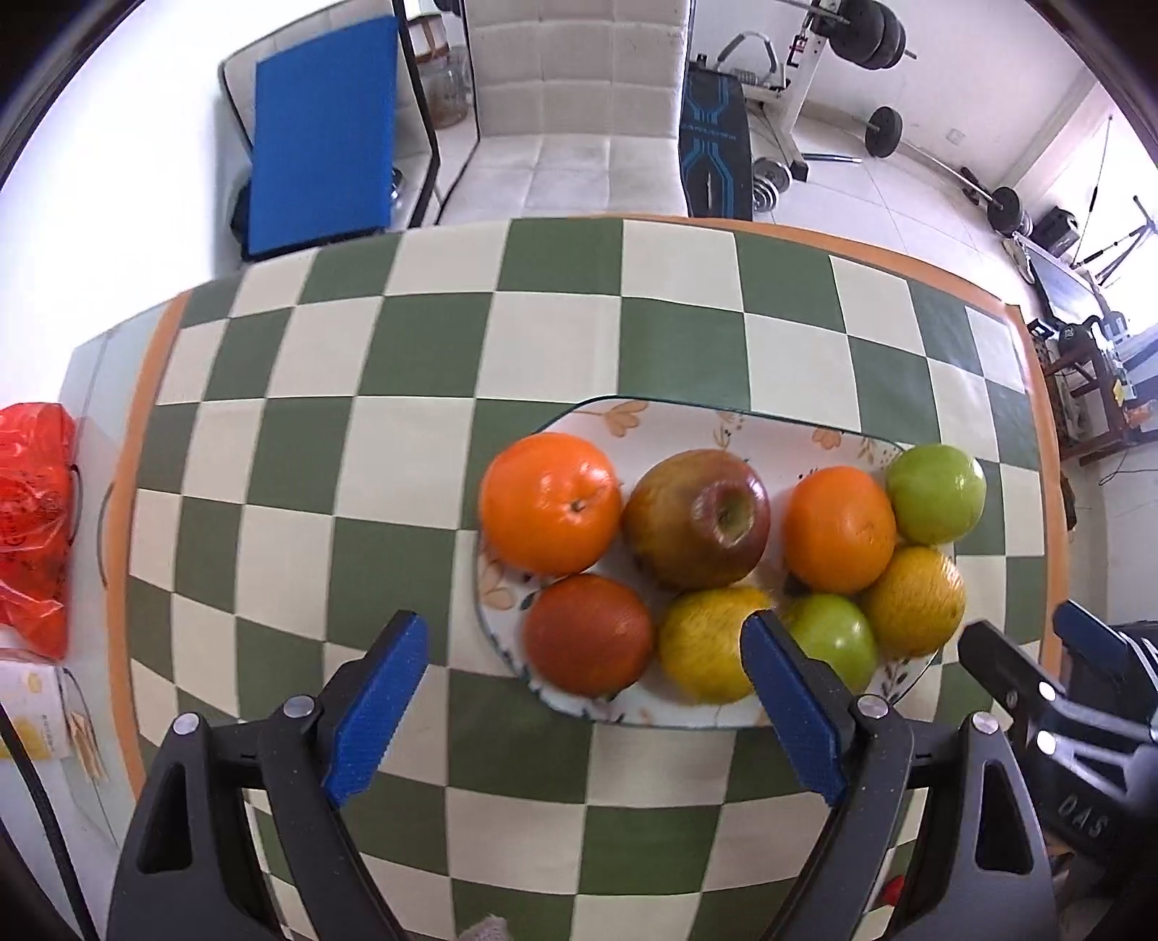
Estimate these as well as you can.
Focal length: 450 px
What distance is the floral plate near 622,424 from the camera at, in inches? 8.7in from the camera.
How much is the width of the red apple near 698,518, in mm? Just about 63mm.
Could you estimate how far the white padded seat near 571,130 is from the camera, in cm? Its depth is about 66.0cm.
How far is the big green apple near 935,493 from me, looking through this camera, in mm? About 168mm from the camera.
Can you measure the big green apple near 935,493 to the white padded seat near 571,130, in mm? Approximately 884mm.
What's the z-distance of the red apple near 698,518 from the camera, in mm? Roughly 167mm.
